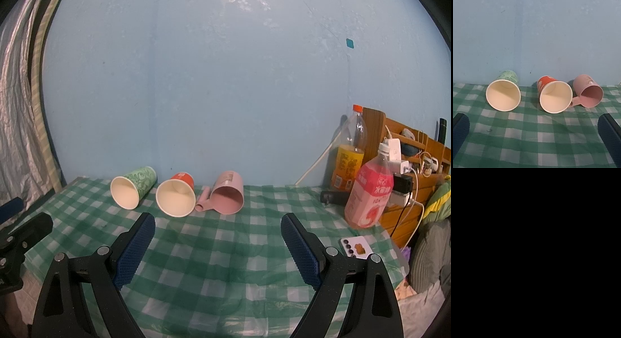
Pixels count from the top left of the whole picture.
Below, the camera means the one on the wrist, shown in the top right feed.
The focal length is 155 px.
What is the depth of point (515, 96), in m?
0.390
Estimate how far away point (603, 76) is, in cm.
55.1
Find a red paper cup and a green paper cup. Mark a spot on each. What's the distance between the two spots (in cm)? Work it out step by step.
Red paper cup: at (554, 97), depth ≈ 41.6 cm
Green paper cup: at (504, 94), depth ≈ 40.7 cm
Gap across the image ≈ 13.7 cm
Depth gap = 41.6 - 40.7 = 0.9 cm
Distance = sqrt(gap across the image^2 + depth gap^2) = sqrt(13.7^2 + 0.9^2) = 13.7 cm
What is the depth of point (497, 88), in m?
0.387
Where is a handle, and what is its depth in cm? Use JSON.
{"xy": [575, 101], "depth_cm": 41.9}
